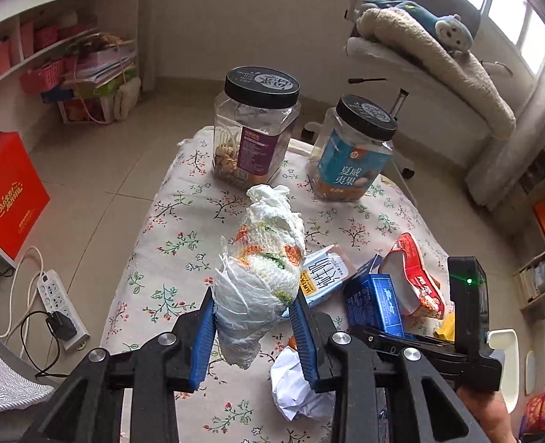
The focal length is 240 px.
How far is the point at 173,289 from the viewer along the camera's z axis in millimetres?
248

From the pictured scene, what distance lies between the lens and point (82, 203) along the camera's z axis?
0.571m

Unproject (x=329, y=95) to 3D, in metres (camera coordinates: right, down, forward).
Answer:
(0.298, -0.646, 1.081)

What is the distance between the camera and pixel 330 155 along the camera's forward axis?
1.101ft

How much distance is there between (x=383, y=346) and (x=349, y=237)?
0.203 meters

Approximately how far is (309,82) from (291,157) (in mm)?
849

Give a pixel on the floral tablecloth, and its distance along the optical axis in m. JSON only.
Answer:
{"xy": [181, 219], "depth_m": 0.311}

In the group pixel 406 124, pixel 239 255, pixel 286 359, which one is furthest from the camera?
pixel 406 124

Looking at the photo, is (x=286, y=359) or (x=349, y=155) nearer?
(x=286, y=359)

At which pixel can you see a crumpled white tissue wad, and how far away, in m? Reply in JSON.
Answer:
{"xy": [263, 258], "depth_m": 0.105}

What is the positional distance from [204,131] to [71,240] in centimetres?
48.5

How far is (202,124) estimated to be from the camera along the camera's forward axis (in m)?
0.917

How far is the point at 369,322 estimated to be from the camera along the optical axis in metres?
0.235

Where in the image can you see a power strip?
(61, 308)

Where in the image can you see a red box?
(2, 195)

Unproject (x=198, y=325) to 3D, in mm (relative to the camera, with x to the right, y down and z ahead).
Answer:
(-28, 40, 84)

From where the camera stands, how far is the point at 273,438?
0.171 m

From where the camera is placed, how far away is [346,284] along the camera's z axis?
0.283m

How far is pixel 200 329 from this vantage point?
8.1 cm

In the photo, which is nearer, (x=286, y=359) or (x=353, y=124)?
(x=286, y=359)

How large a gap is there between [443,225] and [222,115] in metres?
1.075
